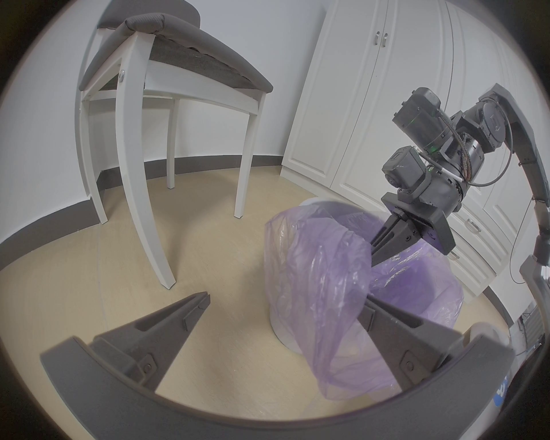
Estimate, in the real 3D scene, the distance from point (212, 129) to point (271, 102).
approximately 49.0 cm
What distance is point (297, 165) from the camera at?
approximately 94.5 cm
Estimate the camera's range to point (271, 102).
approximately 89.1 cm
